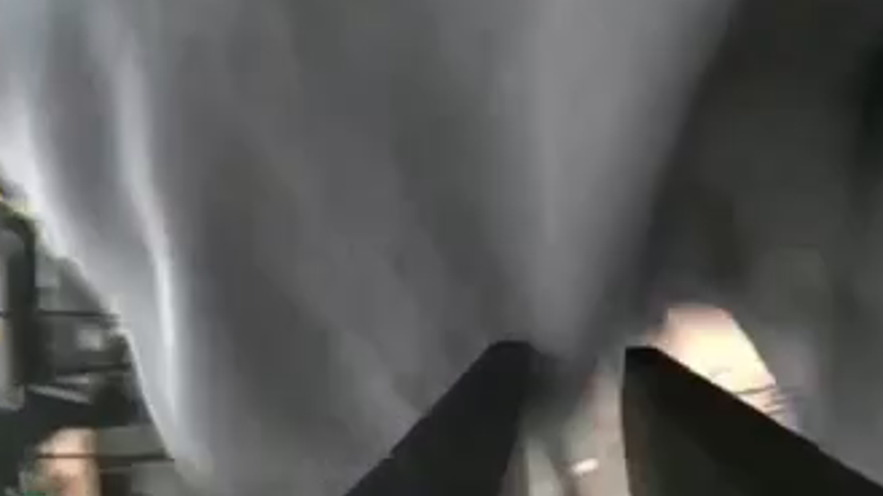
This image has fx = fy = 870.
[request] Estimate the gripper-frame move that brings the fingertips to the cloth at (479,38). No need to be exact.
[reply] 0.01 m left, 0.04 m up, 0.02 m forward
